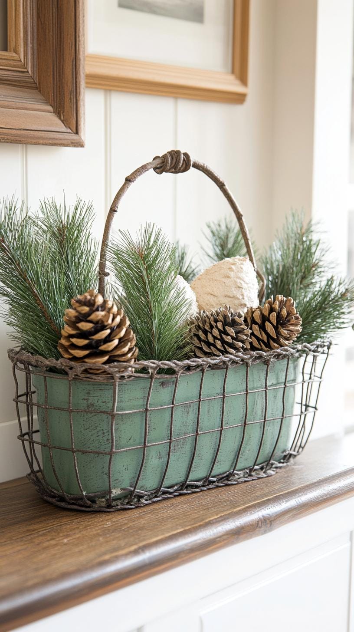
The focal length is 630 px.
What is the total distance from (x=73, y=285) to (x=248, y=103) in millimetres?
538

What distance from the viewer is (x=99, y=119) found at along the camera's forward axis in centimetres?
88

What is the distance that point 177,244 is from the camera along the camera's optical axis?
896mm

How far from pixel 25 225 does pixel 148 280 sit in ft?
0.50

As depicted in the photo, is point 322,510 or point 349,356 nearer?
point 322,510

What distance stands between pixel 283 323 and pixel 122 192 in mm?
237

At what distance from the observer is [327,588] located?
79 cm

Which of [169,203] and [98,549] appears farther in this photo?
[169,203]

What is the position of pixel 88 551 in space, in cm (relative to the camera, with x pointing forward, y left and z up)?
(57, 8, -21)

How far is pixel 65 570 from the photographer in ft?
1.76

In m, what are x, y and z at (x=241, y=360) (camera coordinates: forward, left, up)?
(0.70, -0.07, -0.05)

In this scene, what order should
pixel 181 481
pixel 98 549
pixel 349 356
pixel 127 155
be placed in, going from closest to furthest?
1. pixel 98 549
2. pixel 181 481
3. pixel 127 155
4. pixel 349 356

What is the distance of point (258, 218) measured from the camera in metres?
1.09

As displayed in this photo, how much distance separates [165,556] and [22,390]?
32 cm

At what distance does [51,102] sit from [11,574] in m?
0.54

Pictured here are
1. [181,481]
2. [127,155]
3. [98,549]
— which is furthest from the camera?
[127,155]

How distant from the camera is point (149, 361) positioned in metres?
0.62

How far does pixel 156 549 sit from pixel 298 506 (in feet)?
0.67

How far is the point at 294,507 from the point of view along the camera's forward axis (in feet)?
2.33

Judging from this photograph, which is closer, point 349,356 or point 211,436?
point 211,436

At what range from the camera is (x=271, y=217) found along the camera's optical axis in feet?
3.67

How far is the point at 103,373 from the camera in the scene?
0.62 meters

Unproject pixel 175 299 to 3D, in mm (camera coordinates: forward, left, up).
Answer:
(668, 2, 18)
